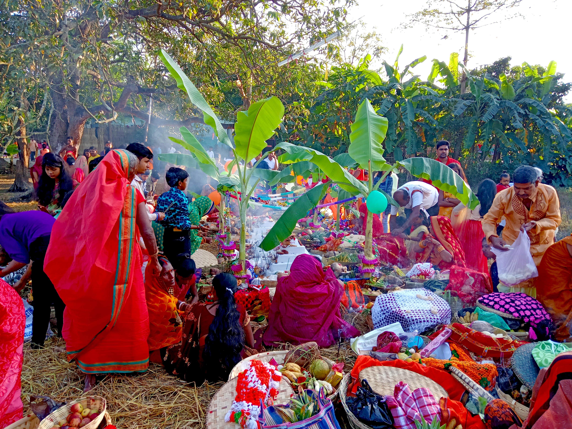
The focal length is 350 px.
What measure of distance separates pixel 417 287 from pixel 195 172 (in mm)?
6894

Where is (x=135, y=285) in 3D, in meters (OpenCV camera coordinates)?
(-1.24, 0.58, 2.88)

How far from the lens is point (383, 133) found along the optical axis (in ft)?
16.4

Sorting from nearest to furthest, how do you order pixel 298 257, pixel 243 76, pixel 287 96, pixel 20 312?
pixel 20 312 → pixel 298 257 → pixel 243 76 → pixel 287 96

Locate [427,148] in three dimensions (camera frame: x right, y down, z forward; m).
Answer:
(5.07, -2.36, 12.51)

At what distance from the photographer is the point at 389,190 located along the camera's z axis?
6.78 m

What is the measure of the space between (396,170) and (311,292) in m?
9.70

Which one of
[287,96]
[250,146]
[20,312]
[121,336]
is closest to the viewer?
[20,312]

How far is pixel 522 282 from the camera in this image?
4.04 meters

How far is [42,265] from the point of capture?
3.41 m

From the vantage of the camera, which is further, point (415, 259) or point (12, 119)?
point (12, 119)

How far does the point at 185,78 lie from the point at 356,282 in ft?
11.8

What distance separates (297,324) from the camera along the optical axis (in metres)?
3.53

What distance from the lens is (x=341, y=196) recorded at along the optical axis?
7.49 metres

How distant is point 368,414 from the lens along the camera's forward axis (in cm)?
223

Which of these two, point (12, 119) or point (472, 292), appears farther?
point (12, 119)

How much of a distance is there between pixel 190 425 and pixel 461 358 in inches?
92.6

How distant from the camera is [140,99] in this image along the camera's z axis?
33.5 feet

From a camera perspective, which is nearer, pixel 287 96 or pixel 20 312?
pixel 20 312

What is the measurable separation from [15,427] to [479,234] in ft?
17.9

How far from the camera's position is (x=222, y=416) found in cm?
238

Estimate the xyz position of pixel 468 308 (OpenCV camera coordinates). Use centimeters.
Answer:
(203, 105, 389)

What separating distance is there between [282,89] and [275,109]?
5515 millimetres
